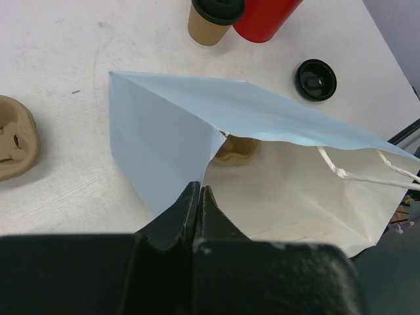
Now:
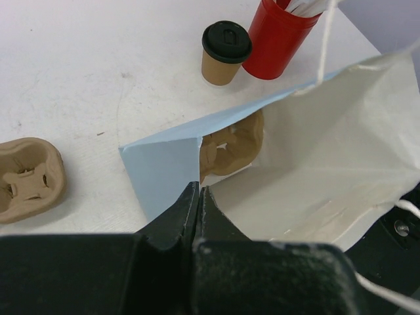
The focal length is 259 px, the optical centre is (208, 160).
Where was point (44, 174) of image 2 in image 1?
[15, 135]
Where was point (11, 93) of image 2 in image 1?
out of view
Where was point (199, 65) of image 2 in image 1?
[186, 20]
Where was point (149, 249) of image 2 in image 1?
on the gripper
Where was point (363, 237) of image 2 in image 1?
hidden
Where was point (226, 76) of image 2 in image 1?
[214, 37]
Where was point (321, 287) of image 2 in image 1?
on the gripper
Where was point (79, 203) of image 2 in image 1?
[54, 165]
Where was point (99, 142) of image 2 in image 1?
[74, 101]
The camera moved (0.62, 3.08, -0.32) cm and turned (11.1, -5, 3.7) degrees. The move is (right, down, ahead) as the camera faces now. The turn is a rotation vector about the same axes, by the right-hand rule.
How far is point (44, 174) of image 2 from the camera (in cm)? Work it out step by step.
In image 1: (15, 135)
Lens distortion: small
With the camera's turn undone = (15, 135) rotated by (-11.1, 5, -3.7) degrees = (48, 196)
Disparity in y = 196 − 174 = 22 px
Pixels from centre = 196 − 160 = 36 px
Depth = (focal length × move down − pixels from centre × move ahead) ÷ disparity = (259 × 3.08 − 36 × (-0.32)) ÷ 22 = (797.72 − (-11.52)) ÷ 22 = 809.24 ÷ 22 = 36.8 cm
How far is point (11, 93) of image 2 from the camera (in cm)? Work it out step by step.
In image 1: out of view, so can't triangulate
Depth ≈ 42.7 cm
